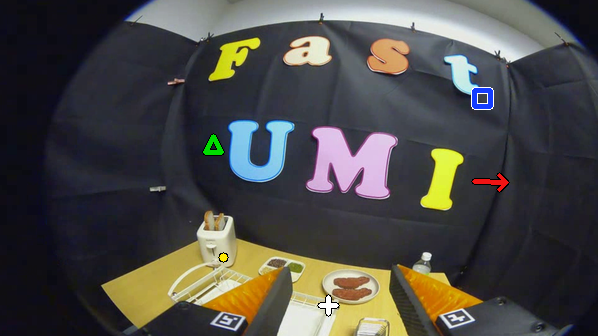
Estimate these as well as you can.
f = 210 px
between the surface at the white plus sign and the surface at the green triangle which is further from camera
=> the surface at the green triangle
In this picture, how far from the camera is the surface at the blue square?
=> 62.9 centimetres
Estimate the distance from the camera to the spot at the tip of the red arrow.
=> 58.1 centimetres
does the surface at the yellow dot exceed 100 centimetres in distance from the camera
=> no
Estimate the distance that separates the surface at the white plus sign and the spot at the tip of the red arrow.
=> 96.9 centimetres
